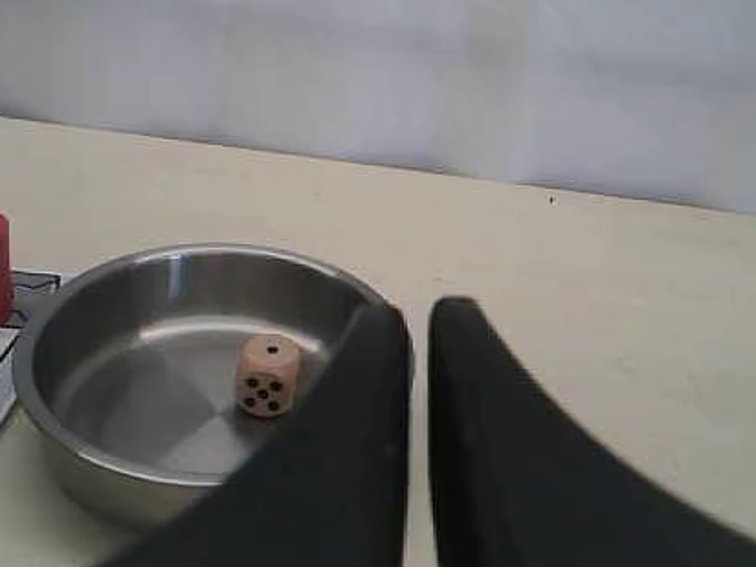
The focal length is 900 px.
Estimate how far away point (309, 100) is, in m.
0.705
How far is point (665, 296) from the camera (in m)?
0.597
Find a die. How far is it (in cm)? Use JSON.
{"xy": [268, 373], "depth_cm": 42.6}
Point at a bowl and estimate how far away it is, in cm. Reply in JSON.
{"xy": [107, 478], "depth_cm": 34.1}
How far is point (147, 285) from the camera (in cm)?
48.1
